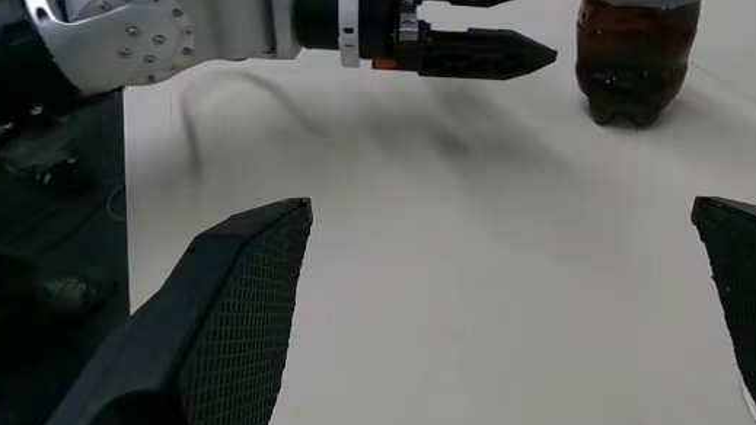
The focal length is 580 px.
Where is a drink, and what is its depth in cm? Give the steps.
Position in the image: (637, 26)
Edge pixels: (579, 49), (690, 53)
Span in pixels = √((690 − 579)² + (53 − 49)²) = 111 px
Actual span ≈ 6.3 cm
Depth = focal length × actual span / span in pixels = 580 × 6.3 / 111 = 32.9 cm
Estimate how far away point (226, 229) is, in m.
0.079
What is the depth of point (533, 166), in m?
0.347
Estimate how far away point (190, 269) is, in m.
0.069
